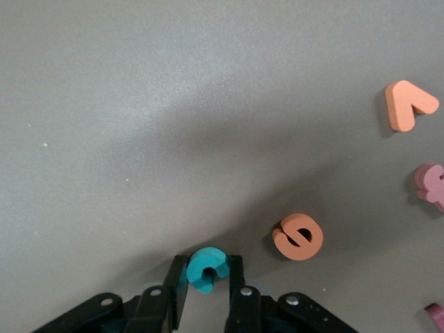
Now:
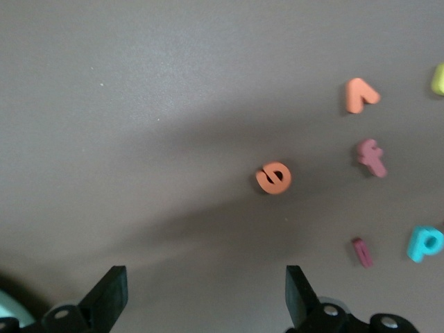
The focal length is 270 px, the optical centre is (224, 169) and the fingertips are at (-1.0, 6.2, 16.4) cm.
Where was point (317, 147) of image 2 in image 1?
[354, 185]
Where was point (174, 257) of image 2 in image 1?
out of view
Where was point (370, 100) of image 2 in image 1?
[426, 110]
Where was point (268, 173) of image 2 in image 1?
[290, 234]
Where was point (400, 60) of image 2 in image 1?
out of view
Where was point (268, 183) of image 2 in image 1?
[291, 247]
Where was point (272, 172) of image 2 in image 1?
[296, 231]
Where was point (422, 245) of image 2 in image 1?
out of view
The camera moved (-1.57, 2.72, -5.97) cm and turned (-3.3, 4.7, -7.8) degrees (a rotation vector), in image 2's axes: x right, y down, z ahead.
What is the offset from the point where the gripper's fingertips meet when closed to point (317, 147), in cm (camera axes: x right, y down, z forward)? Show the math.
Match in image 1: (354, 185)
Lens distortion: small
Without the rotation = (354, 185) rotated by (3.3, -4.7, 7.8) degrees = (325, 185)
Parallax in y = 185 - 147 = 38 px
Pixels from centre = 185 - 169 = 16 px
Depth = (focal length × move down - pixels from centre × move ahead) / parallax = (270 × 2.72 - 16 × (-5.97)) / 38 = (734.4 - (-95.52)) / 38 = 829.92 / 38 = 21.8 cm
Right of the camera = (x - centre x) × depth / focal length = (317 - 224) × 21.8 / 270 = 7.5 cm
Down from the camera = (y - centre y) × depth / focal length = (147 - 169) × 21.8 / 270 = -1.8 cm
From the fingertips = (right, down, depth) - fingertips = (7.5, -1.8, 21.8) - (-1.0, 6.2, 16.4) = (8.5, -8.0, 5.4) cm
Between the fingers? no
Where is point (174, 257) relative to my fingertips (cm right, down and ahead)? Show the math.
Match in image 1: out of view, so can't triangulate
Depth ≈ 23.4 cm
Right of the camera = (x - centre x) × depth / focal length = (174 - 224) × 23.4 / 270 = -4.3 cm
Down from the camera = (y - centre y) × depth / focal length = (257 - 169) × 23.4 / 270 = 7.6 cm
From the fingertips = (right, down, depth) - fingertips = (-4.3, 7.6, 23.4) - (-1.0, 6.2, 16.4) = (-3.3, 1.4, 7.0) cm
Between the fingers? no
